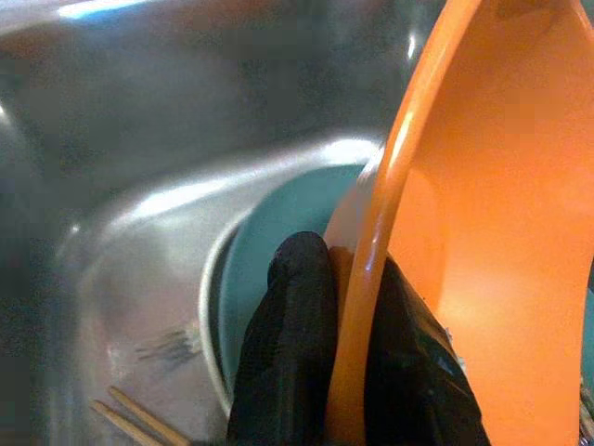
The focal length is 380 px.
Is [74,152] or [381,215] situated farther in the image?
[74,152]

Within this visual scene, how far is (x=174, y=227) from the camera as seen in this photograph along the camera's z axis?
0.931 feet

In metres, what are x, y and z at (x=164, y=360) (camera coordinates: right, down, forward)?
(-0.083, 0.082, 0.231)

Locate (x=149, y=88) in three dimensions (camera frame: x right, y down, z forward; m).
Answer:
(-0.099, -0.091, 0.247)

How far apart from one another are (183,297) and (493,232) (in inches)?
7.60

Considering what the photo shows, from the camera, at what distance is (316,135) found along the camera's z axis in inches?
12.60

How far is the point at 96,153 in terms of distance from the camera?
244 millimetres

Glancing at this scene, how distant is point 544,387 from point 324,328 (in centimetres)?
16.0

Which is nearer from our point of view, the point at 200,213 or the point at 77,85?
the point at 77,85

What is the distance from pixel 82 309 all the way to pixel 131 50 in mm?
167

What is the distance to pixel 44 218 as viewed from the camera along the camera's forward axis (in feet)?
0.747

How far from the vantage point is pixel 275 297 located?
0.070 metres

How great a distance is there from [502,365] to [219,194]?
221 mm

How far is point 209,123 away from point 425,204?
0.604 ft

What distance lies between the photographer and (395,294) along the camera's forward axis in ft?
0.228

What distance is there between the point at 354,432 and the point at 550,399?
15.6 cm

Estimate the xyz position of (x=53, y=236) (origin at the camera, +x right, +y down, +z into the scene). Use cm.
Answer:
(-15.6, 0.6, 23.7)

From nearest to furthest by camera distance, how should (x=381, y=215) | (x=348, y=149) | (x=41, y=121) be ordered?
(x=381, y=215), (x=41, y=121), (x=348, y=149)

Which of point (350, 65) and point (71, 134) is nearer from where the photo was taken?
point (71, 134)

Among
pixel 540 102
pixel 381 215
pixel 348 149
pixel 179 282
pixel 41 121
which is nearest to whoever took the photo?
pixel 381 215

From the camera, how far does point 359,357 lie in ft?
0.201

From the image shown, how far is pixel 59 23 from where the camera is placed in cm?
21.0

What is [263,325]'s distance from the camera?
6.6cm
